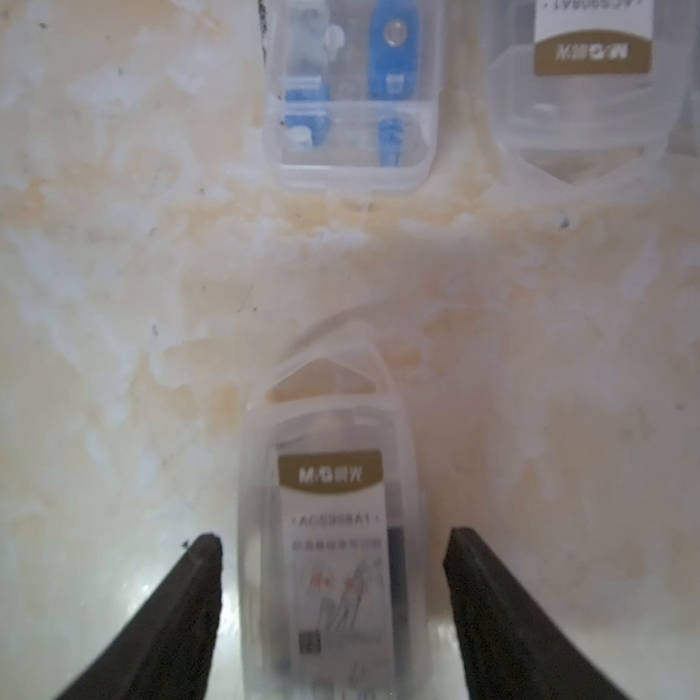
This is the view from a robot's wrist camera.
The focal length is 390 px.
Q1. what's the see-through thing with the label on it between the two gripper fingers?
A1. it's a clear plastic case with a pointed end.

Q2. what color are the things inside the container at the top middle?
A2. they're mostly blue.

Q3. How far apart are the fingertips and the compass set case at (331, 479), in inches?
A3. Close to 0.9 inches.

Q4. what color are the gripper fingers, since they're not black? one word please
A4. black

